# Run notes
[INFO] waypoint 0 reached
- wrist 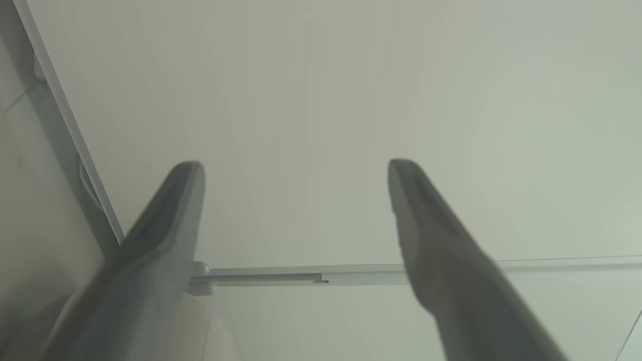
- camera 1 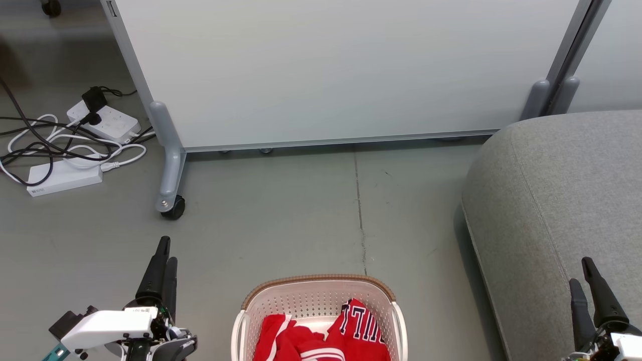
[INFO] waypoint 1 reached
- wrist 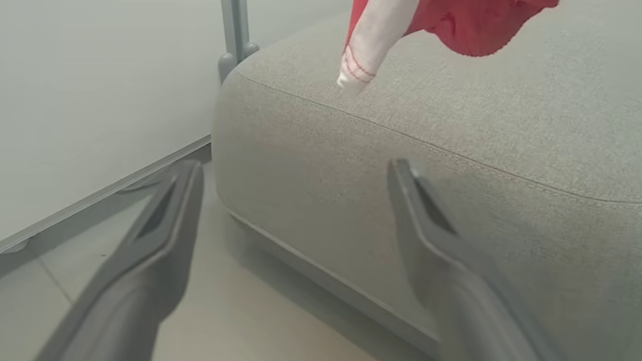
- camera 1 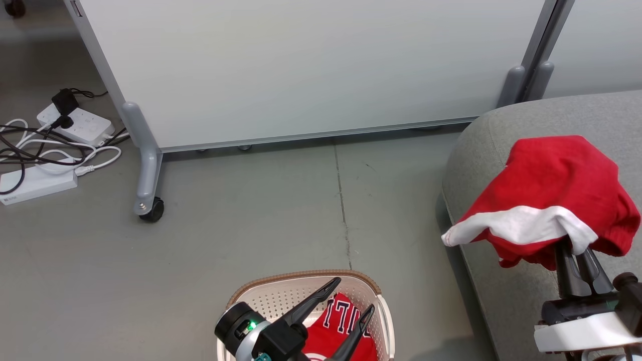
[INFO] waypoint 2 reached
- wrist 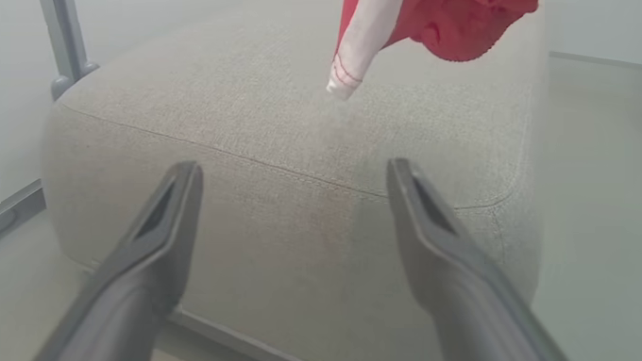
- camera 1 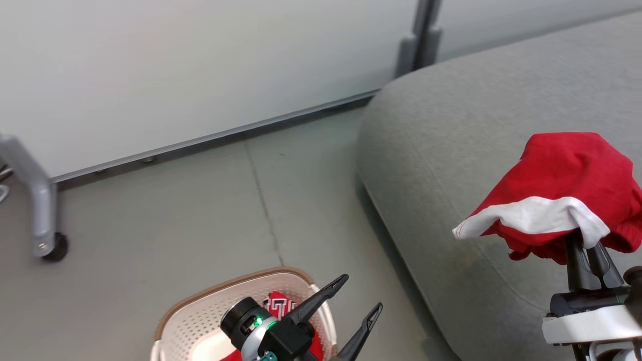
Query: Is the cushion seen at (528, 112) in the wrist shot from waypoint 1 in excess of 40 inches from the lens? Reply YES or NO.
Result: NO
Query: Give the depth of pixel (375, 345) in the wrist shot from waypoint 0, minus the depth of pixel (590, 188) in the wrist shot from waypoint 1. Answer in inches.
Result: 32.5
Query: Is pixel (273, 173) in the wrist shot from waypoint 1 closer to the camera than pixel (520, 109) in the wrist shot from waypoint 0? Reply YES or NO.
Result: YES
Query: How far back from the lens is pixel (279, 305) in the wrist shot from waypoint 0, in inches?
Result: 43.6
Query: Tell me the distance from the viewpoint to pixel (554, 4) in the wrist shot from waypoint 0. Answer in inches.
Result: 23.5
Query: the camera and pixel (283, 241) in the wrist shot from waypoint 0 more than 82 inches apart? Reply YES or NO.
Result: NO
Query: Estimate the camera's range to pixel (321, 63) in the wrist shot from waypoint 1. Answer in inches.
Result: 21.5
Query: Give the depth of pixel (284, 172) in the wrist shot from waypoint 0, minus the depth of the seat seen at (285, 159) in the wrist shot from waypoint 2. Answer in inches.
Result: 17.1
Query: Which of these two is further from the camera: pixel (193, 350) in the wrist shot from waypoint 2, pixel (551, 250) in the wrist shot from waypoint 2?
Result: pixel (551, 250) in the wrist shot from waypoint 2
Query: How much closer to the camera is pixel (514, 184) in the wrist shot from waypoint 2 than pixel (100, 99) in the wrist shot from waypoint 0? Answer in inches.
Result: 13.7
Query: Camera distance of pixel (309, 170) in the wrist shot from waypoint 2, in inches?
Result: 15.4
